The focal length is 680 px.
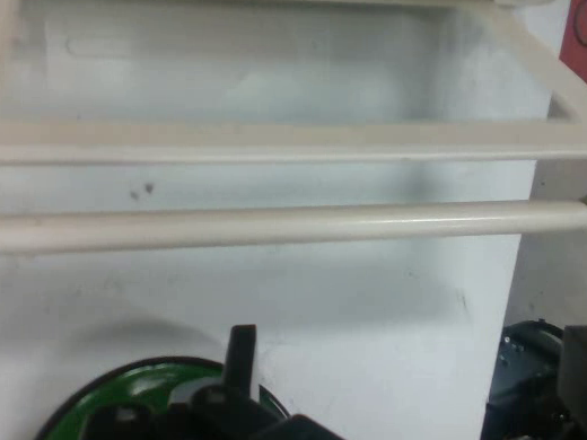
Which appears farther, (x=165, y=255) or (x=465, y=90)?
(x=465, y=90)

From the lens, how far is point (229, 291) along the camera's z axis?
1.532 feet

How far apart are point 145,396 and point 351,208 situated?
0.16 metres

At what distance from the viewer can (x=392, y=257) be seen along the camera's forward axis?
0.51m

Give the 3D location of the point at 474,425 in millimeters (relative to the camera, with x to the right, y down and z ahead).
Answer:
(123, 140, 467)

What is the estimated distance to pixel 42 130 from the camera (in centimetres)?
32.9

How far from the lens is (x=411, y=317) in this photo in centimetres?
48.9

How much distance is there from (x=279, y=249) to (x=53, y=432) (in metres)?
0.19

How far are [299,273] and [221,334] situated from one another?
0.233ft

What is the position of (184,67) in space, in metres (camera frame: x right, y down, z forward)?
(-0.085, -0.120, 0.533)

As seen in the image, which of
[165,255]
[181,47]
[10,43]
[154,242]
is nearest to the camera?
[154,242]

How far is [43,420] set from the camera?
16.11 inches

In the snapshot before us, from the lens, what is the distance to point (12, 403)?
409mm

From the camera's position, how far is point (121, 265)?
0.46m

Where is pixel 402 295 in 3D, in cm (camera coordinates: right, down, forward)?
(7.9, 5.4, 49.5)

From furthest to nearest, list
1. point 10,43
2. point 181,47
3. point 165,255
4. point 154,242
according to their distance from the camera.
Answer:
1. point 181,47
2. point 165,255
3. point 10,43
4. point 154,242

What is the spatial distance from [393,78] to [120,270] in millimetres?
278

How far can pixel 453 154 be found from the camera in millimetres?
358

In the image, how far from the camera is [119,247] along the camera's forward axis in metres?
0.34

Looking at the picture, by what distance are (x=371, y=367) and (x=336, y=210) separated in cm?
14.4

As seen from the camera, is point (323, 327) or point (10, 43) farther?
point (323, 327)

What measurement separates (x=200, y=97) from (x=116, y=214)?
201 millimetres

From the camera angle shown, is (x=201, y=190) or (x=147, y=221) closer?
(x=147, y=221)
